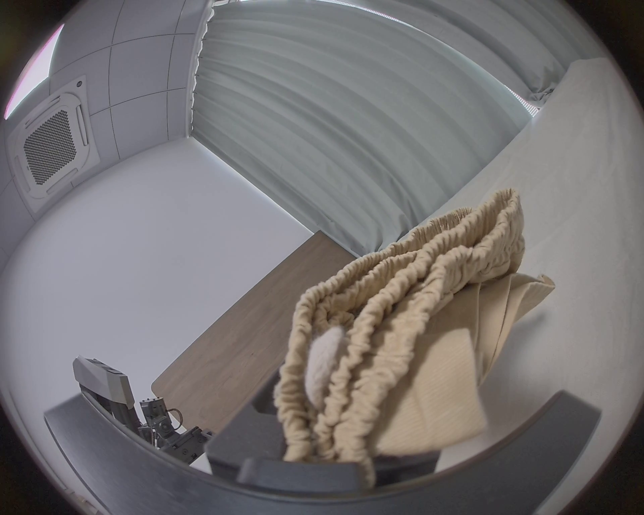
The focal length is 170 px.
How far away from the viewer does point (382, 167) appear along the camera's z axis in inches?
36.68

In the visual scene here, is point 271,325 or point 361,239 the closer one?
point 271,325

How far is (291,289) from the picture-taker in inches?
41.38

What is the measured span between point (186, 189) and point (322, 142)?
1.172 m

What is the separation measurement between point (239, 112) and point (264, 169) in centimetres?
55.5

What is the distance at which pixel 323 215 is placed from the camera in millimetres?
1335

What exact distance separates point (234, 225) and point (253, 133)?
778 millimetres

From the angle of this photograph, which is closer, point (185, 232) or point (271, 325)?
point (271, 325)

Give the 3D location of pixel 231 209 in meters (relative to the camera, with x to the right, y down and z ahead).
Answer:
(-0.703, -0.386, 1.254)

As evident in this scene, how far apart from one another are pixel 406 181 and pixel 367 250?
54.6 centimetres

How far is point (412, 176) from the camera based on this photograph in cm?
84.5

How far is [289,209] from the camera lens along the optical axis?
4.600 feet

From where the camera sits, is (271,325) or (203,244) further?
(203,244)

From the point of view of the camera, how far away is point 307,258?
4.006ft

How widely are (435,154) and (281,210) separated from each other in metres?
1.193

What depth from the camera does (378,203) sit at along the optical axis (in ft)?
3.407

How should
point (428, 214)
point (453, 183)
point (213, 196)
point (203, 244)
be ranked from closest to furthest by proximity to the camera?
point (453, 183) < point (428, 214) < point (203, 244) < point (213, 196)

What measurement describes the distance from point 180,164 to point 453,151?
2.190m

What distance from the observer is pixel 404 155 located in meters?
0.802

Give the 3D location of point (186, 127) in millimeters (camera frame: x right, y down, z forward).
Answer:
(-1572, -1532, 1403)

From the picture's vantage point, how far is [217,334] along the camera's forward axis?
2.484 ft

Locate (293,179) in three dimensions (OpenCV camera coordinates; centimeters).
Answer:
(-20.9, -60.6, 125.4)

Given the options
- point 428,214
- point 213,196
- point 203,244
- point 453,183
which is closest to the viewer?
point 453,183
